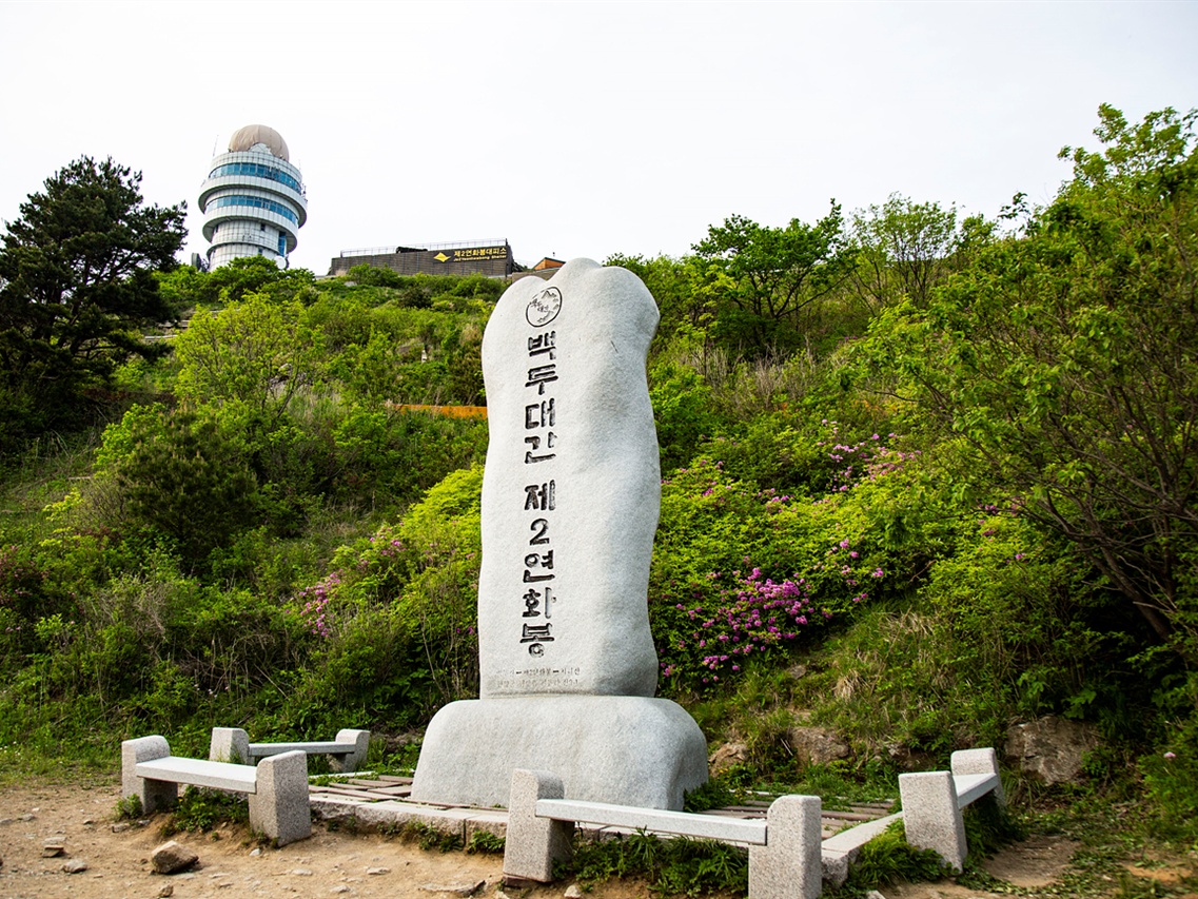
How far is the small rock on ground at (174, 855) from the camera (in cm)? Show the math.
Edge pixels: (150, 858), (199, 858)
Physical size ≈ 24.1 cm
Apparent size = 199 - 150 = 49 px
Focal length ≈ 850 px
Distance from the camera = focal length · physical size / apparent size = 850 · 24.1 / 49 = 418.1 cm
